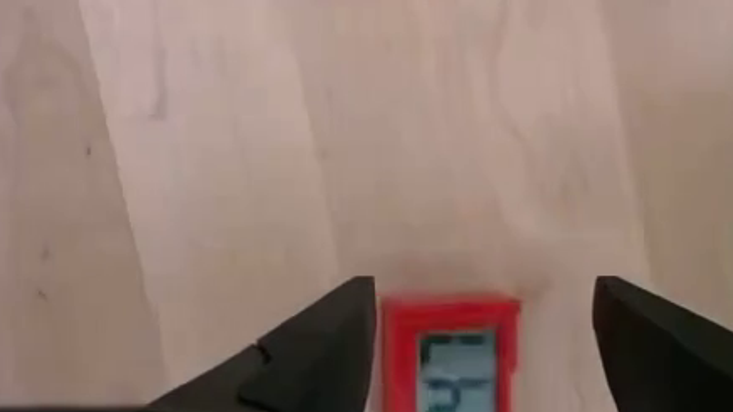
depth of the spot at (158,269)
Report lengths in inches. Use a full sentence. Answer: The spot at (158,269) lies at roughly 5.5 inches from the camera.
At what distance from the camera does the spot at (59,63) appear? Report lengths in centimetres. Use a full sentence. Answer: The spot at (59,63) has a depth from the camera of 13.6 centimetres.
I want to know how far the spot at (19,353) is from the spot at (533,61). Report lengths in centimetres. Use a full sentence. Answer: The vector from the spot at (19,353) to the spot at (533,61) has a length of 15.2 centimetres.
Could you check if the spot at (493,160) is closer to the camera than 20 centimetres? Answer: Yes
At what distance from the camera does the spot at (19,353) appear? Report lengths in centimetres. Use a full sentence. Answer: The camera sees the spot at (19,353) at a depth of 13.5 centimetres.
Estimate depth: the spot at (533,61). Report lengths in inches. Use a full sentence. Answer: Looking through the camera, the spot at (533,61) is about 6.2 inches away.
